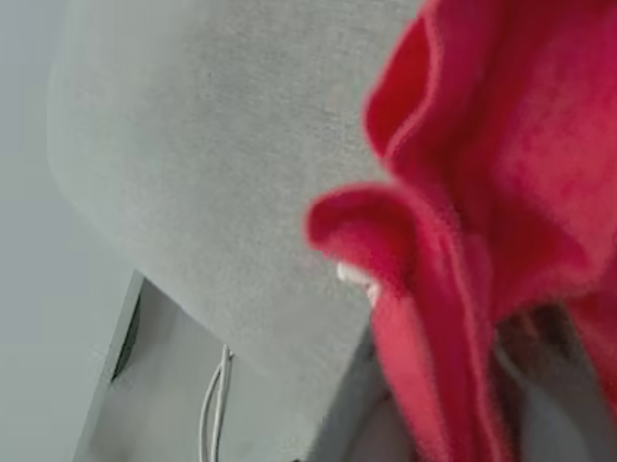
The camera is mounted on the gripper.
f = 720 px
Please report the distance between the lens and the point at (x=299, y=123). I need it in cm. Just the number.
29.8
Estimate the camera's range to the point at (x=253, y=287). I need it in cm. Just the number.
31.4
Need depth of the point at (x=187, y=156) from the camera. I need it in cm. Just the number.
37.4
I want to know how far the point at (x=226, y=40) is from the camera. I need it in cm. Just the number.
35.5
